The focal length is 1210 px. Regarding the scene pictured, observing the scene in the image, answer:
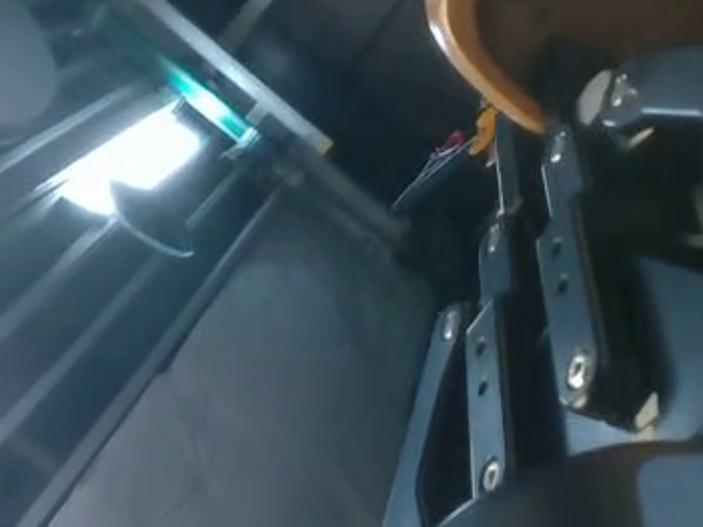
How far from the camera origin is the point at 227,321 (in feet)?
12.16

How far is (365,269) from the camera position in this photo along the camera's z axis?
186.00 inches

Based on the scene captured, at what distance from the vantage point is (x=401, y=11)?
4846 mm

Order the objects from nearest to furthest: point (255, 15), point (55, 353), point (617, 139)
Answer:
1. point (617, 139)
2. point (55, 353)
3. point (255, 15)

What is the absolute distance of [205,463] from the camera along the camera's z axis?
308.3 cm

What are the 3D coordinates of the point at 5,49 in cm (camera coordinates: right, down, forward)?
(-107.3, -66.6, 387.9)

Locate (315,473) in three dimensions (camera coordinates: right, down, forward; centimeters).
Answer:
(-10.0, 58.4, 338.6)

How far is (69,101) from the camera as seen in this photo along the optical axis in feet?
13.89

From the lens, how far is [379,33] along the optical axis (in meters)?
4.89

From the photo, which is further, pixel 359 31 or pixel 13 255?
pixel 359 31

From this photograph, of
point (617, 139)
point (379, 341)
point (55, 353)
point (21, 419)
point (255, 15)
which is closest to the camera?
point (617, 139)

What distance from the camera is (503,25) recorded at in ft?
0.81

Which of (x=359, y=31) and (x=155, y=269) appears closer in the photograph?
(x=155, y=269)

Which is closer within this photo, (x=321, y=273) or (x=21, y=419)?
(x=21, y=419)

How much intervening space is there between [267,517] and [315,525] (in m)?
0.17

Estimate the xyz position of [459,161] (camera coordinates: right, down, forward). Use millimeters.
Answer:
(315, -298, 3528)

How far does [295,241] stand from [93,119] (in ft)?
2.81

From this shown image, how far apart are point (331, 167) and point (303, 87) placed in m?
0.38

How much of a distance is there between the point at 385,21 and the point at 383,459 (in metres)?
1.96

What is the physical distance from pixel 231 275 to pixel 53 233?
63.0 centimetres

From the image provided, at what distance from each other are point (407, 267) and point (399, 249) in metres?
0.09

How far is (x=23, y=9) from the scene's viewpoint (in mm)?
4116

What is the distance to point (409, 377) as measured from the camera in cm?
426.3
